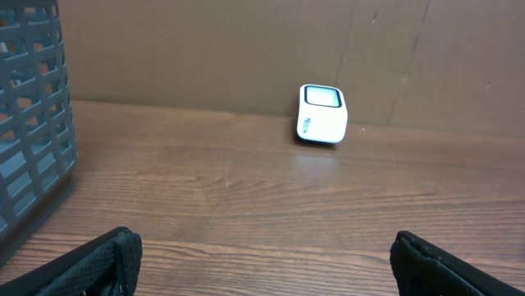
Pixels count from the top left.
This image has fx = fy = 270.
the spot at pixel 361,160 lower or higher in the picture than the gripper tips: higher
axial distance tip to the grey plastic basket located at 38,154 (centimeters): 16
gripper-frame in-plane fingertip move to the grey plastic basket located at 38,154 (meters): left by 0.23, down by 0.05
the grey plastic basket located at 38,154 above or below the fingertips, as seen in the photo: above
